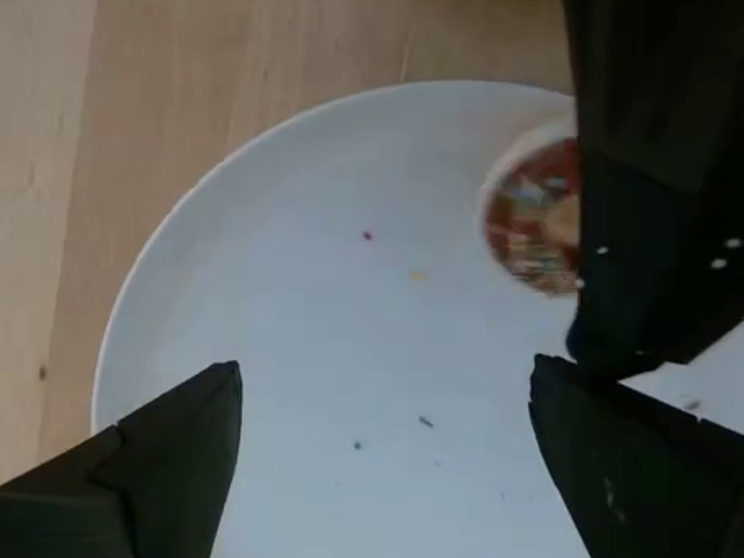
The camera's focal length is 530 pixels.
What's the approach-axis offset to the tiny brown donut from the fingertips, in cm? That'd be 4.4 centimetres.
How big is the gap between the gripper tips and the white plate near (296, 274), in cm? roughly 5.5 centimetres
For the tiny brown donut, what's the left/right correction for the gripper, in cm? Around 4.3 centimetres right.
